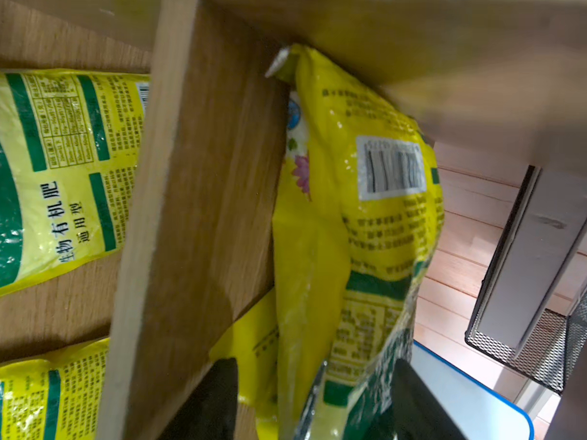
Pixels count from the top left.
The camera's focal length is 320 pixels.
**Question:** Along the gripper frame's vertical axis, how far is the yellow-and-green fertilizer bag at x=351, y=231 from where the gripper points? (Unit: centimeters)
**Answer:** Up: 4.1 cm.

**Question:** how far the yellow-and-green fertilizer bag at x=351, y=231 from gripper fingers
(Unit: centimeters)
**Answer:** 4.3 cm.

